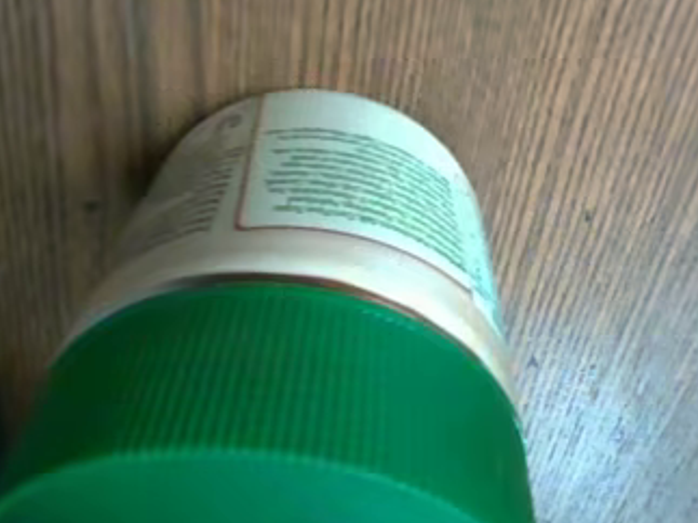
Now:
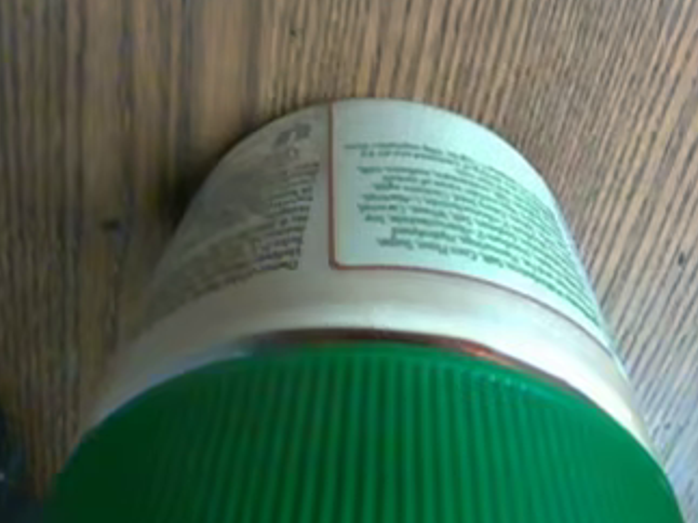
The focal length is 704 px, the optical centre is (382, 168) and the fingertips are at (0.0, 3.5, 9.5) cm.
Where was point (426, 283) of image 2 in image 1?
[307, 238]
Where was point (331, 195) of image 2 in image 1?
[246, 173]
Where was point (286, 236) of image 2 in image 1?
[206, 206]
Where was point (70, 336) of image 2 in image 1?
[63, 303]
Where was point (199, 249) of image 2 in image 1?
[144, 221]
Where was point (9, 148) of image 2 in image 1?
out of view
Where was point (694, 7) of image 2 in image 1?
out of view
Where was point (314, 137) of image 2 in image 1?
[243, 125]
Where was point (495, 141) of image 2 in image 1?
[406, 122]
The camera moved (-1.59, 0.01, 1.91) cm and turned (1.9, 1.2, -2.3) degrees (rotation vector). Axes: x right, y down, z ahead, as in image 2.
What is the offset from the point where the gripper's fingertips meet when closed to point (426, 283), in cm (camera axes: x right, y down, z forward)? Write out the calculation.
Same point in image 1: (307, 238)
Lens distortion: small
Without the rotation = (307, 238) rotated by (-1.9, -1.2, 2.3) degrees = (289, 258)
Parallax in x = 289 - 426 = -137 px
Pixels from centre = 289 - 382 = -93 px
Depth = (focal length · move right - pixels from centre · move ahead) / parallax = (704 · (-1.59) - (-93) · 1.91) / (-137) = (-1119.36 - (-177.63)) / (-137) = -941.73 / (-137) = 6.9 cm
Right of the camera = (x - centre x) · depth / focal length = (426 - 382) · 6.9 / 704 = 0.4 cm
Down from the camera = (y - centre y) · depth / focal length = (283 - 168) · 6.9 / 704 = 1.1 cm
From the fingertips = (right, down, depth) - fingertips = (0.4, 1.1, 6.9) - (0.0, 3.5, 9.5) = (0.4, -2.4, -2.6) cm
Between the fingers? no
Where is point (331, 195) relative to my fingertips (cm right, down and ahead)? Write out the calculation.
Same point in image 1: (246, 173)
Lens distortion: small
Without the rotation = (246, 173) rotated by (-1.9, -1.2, 2.3) degrees = (230, 191)
Parallax in x = 230 - 331 = -101 px
Pixels from centre = 230 - 382 = -152 px
Depth = (focal length · move right - pixels from centre · move ahead) / parallax = (704 · (-1.59) - (-152) · 1.91) / (-101) = (-1119.36 - (-290.32)) / (-101) = -829.04 / (-101) = 8.2 cm
Right of the camera = (x - centre x) · depth / focal length = (331 - 382) · 8.2 / 704 = -0.6 cm
Down from the camera = (y - centre y) · depth / focal length = (195 - 168) · 8.2 / 704 = 0.3 cm
From the fingertips = (right, down, depth) - fingertips = (-0.6, 0.3, 8.2) - (0.0, 3.5, 9.5) = (-0.6, -3.2, -1.3) cm
Between the fingers? no
